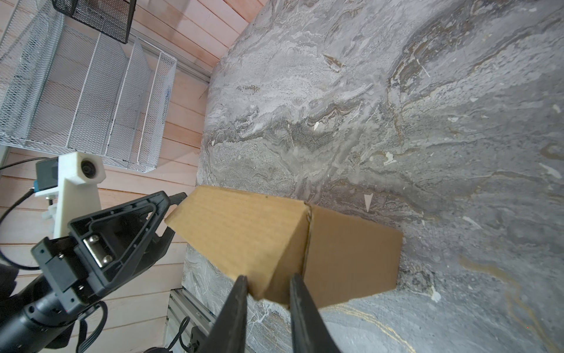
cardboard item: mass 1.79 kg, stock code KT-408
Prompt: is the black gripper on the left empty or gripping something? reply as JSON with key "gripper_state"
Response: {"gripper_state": "gripping something"}

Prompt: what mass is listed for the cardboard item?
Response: Its listed mass is 1.79 kg.

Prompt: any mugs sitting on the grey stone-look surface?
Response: No, there aren't any mugs on it.

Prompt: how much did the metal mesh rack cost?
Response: Can't tell from the photo.

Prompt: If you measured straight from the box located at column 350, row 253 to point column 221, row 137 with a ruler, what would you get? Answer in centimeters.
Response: 49.9

